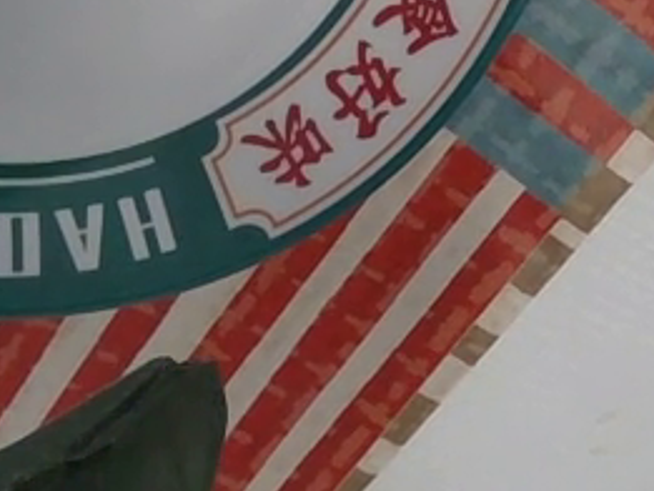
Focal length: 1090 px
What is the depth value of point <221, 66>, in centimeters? Maybe 20.5 centimeters.
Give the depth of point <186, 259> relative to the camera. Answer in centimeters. 21.1 centimeters, roughly.
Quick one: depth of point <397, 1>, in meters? Close to 0.194 meters.
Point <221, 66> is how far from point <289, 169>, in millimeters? I get 23 millimeters.
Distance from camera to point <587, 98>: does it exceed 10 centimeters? Yep
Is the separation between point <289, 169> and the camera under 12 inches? Yep
